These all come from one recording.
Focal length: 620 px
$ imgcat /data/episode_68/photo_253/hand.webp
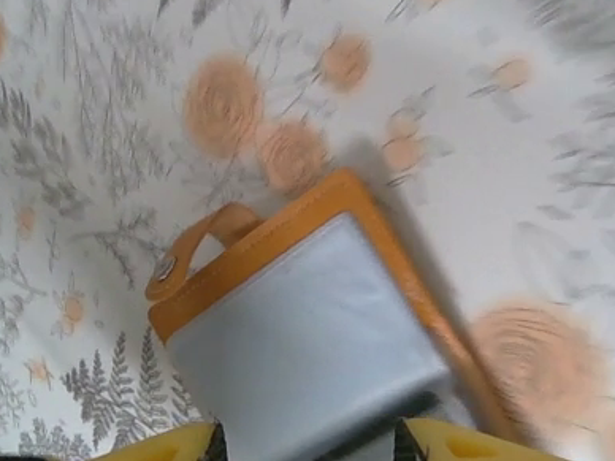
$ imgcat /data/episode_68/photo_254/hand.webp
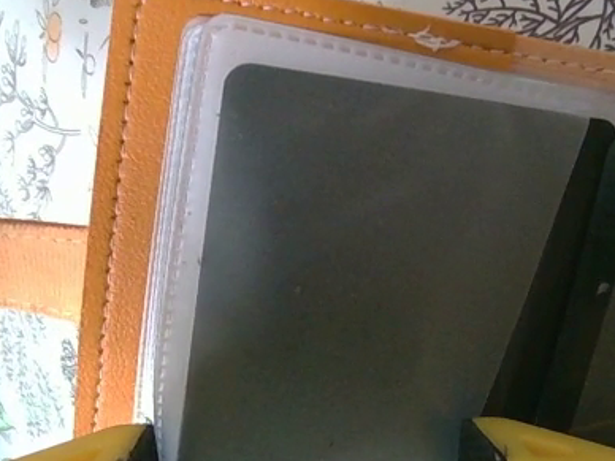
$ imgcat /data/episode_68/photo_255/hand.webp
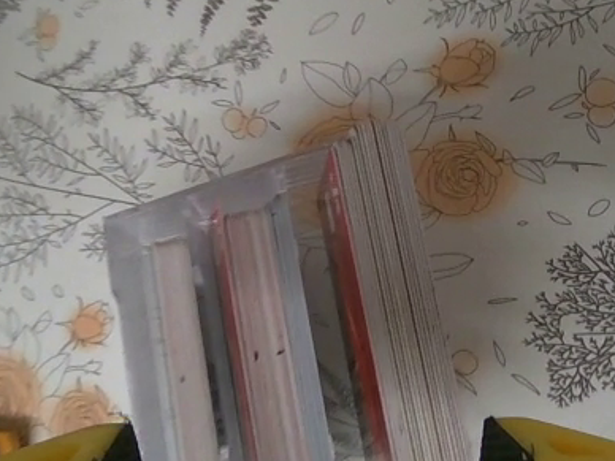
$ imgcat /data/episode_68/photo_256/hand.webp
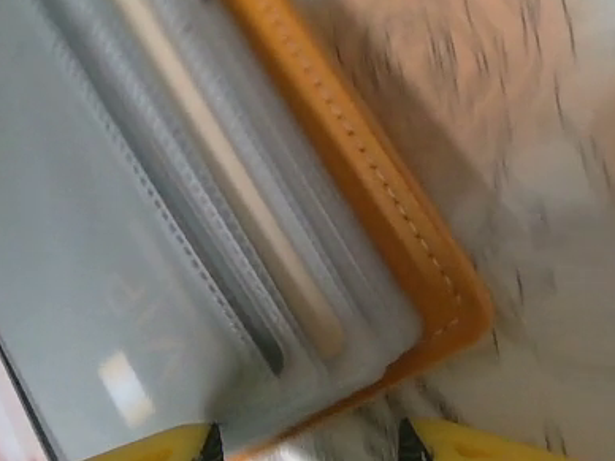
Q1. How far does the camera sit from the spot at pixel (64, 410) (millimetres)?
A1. ~118mm

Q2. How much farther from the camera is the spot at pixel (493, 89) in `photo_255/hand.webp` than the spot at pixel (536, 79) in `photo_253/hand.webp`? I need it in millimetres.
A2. 29mm

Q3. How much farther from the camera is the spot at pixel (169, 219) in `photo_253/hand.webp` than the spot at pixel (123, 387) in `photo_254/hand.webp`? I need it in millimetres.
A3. 159mm

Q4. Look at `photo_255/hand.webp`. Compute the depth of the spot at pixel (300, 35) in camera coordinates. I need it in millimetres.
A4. ~234mm

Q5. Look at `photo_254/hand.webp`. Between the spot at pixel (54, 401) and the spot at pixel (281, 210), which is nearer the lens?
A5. The spot at pixel (281, 210)

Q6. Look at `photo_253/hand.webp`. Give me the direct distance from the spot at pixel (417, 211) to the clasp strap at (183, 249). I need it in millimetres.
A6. ~95mm

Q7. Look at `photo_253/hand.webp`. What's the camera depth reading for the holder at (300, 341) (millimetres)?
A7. ~214mm

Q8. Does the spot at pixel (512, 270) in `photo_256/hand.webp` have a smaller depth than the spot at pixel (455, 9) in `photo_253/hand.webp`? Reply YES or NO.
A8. YES

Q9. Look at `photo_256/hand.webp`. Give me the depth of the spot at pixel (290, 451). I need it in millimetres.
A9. ~108mm

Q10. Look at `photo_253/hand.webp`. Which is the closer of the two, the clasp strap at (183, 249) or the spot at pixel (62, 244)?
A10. The clasp strap at (183, 249)

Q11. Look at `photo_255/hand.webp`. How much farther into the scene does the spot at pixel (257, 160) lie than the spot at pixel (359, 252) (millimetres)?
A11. ~98mm

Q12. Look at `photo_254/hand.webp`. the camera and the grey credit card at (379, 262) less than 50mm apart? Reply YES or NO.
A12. NO

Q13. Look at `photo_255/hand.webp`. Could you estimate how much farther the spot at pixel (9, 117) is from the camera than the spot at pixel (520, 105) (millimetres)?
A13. ~67mm

